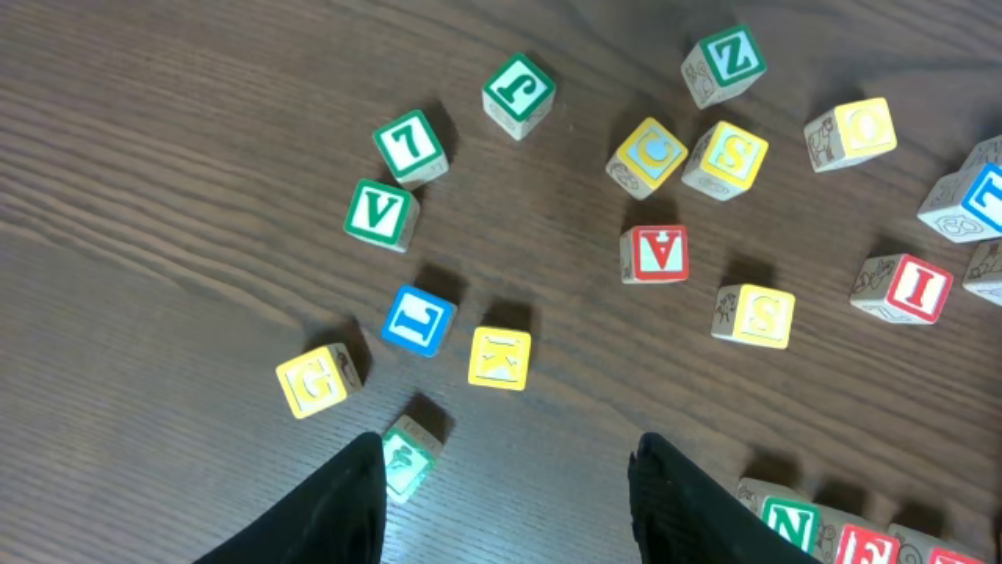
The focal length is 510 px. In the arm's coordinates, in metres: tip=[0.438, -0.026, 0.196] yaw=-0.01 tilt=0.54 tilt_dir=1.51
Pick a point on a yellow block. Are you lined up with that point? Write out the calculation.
Yellow block: at (503, 345)
Going straight down, the gripper lands at: (493, 376)
Offset right in the image ≈ 0.005 m
Offset up in the image ≈ 0.016 m
Image right, in the arm's axes = (cos(yaw), sin(yaw)) = (cos(-0.01), sin(-0.01)) = (1.000, -0.010)
Image up, in the arm's axes = (-sin(yaw), cos(yaw)) = (0.010, 1.000)
Move = offset right × image right + offset up × image up = 0.005 × (1.000, -0.010) + 0.016 × (0.010, 1.000) = (0.005, 0.016) m
Goal = tip + move = (0.438, -0.026) + (0.005, 0.016) = (0.443, -0.010) m
Distance to move = √(0.005² + 0.016²) = 0.017 m
Lined up (within 0.02 m)? 0.017 < 0.02, so yes
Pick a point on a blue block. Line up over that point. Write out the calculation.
Blue block: at (418, 320)
Going straight down, the gripper lands at: (493, 376)
Offset right in the image ≈ -0.039 m
Offset up in the image ≈ 0.029 m
Image right, in the arm's axes = (cos(yaw), sin(yaw)) = (cos(-0.01), sin(-0.01)) = (1.000, -0.010)
Image up, in the arm's axes = (-sin(yaw), cos(yaw)) = (0.010, 1.000)
Move = offset right × image right + offset up × image up = -0.039 × (1.000, -0.010) + 0.029 × (0.010, 1.000) = (-0.039, 0.029) m
Goal = tip + move = (0.438, -0.026) + (-0.039, 0.029) = (0.399, 0.003) m
Distance to move = √((-0.039)² + 0.029²) = 0.049 m
Already lined up (within 0.02 m)? 0.049 ≥ 0.02, so no
